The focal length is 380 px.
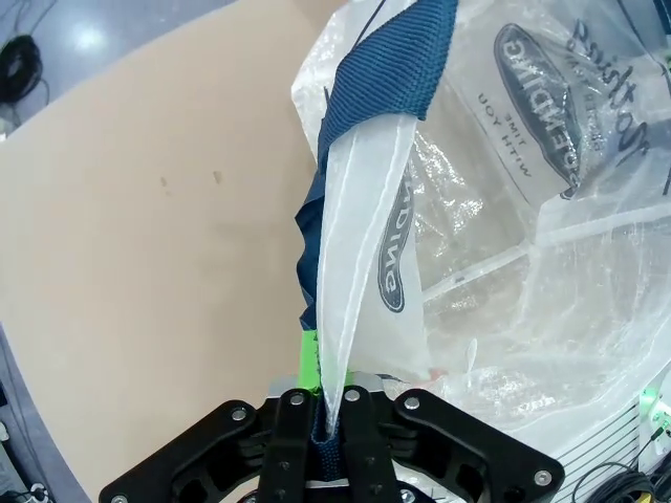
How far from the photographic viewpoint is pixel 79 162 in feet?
1.168

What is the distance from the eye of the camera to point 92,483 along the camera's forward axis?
14.64 inches

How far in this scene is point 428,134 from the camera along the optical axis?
35.2cm

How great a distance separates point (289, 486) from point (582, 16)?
295mm

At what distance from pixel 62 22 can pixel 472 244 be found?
1.943 m

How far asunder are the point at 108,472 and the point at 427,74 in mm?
535

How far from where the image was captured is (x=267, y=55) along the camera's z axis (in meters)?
0.354

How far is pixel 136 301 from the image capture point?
36.4 cm

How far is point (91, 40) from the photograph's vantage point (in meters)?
1.186

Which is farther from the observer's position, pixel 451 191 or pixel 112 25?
pixel 112 25

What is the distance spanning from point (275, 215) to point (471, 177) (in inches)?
7.74

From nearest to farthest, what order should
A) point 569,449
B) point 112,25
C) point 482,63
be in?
point 482,63 → point 569,449 → point 112,25

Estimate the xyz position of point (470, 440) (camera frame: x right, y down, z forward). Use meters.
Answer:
(0.034, 0.047, 0.084)

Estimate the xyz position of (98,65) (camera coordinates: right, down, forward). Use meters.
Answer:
(-0.964, -0.779, 1.195)

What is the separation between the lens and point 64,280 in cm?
36.1

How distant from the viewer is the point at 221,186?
0.360m

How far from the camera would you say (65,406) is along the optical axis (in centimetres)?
36.7

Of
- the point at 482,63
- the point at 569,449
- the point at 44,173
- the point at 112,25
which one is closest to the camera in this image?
the point at 482,63

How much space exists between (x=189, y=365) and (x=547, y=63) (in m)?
0.423

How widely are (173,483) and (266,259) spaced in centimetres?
29.5

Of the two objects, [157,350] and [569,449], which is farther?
[569,449]

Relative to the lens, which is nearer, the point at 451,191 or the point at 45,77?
the point at 451,191

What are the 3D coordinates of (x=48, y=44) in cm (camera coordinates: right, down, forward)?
(-132.1, -98.0, 118.6)
